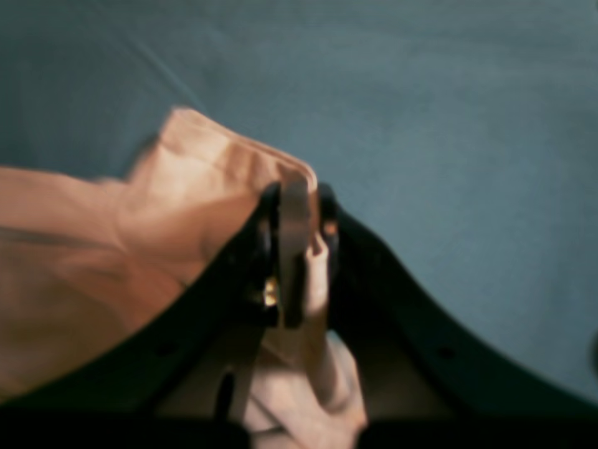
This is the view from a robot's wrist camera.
> i need the depth for pixel (375, 67)
Give it in inches. Just the number.
7.4
> At what distance from the camera does pixel (545, 269) appear, in inches? Just the number.
7.2
> Is the distance from the camera to pixel (557, 100) greater than the distance to pixel (242, 35)? (yes/no)
No.
